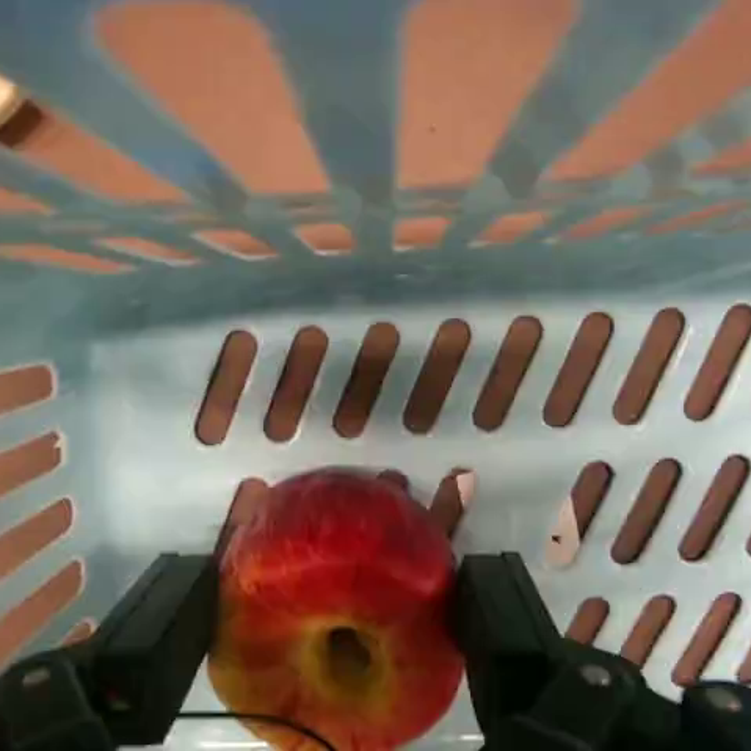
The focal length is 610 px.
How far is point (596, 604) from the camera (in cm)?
20.0
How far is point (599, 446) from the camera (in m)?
0.190
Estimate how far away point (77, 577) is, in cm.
17.5
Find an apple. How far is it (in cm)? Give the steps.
Pixel: (336, 645)
Edges: (222, 594), (446, 622)
Size in pixels = √((446 − 222)² + (622 − 594)²) = 226 px
Real size ≈ 5.0 cm
Distance = focal length × real size / size in pixels = 610 × 5.0 / 226 = 13.5 cm
